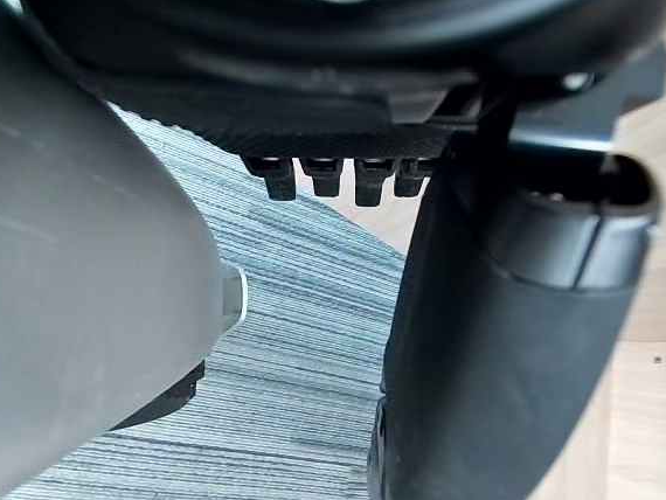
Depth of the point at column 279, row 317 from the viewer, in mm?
About 523 mm.
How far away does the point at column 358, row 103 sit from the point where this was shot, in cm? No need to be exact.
About 5 cm.
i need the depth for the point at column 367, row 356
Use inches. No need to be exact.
About 22 in.
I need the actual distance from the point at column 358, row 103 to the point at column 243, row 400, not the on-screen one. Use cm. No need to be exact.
About 51 cm.
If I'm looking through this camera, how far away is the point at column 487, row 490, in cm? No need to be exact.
About 6 cm.
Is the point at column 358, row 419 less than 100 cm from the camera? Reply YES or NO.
YES.
